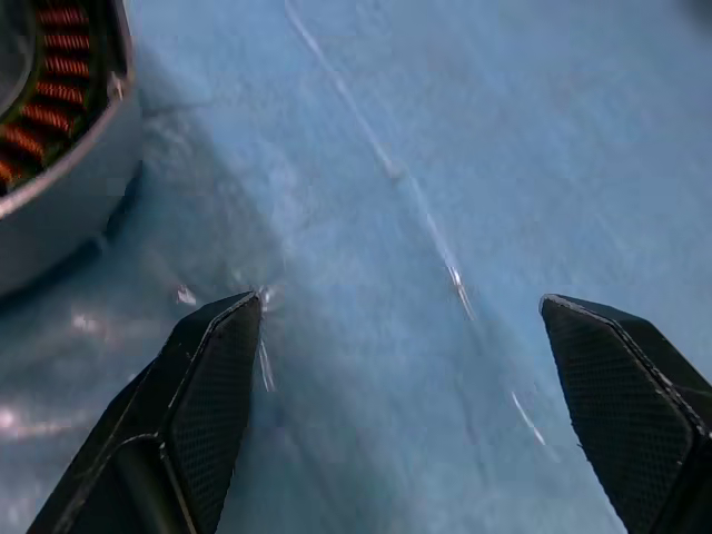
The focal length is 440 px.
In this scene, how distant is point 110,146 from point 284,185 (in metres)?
0.047

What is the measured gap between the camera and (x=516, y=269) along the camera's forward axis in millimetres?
135

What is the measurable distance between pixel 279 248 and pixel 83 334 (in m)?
0.047

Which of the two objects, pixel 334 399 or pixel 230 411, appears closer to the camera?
pixel 230 411

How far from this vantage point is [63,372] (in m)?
0.087

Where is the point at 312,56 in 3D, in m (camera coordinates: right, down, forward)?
(-0.013, -0.068, 0.138)

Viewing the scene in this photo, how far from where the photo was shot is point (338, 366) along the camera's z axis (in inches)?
4.23

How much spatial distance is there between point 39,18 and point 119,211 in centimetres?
3.9

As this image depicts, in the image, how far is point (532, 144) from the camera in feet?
0.523

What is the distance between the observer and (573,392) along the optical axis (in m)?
0.089

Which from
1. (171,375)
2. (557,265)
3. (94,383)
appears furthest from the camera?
(557,265)

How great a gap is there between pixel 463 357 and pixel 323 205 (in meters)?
0.056

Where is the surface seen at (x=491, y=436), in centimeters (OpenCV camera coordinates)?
(3.5, 4.2, 11.1)

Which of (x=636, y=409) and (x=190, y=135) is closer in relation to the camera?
(x=636, y=409)

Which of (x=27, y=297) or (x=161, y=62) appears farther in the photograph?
(x=161, y=62)

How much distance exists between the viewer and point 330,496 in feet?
0.315

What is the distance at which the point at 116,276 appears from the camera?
9.6 cm

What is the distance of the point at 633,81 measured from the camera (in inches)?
7.89

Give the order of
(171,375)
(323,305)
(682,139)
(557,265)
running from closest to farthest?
(171,375) < (323,305) < (557,265) < (682,139)

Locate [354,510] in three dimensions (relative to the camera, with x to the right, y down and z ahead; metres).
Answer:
(0.000, 0.053, 0.096)

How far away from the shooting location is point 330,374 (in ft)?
0.348

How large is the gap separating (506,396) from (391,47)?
0.119 metres

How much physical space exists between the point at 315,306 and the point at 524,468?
0.221 ft
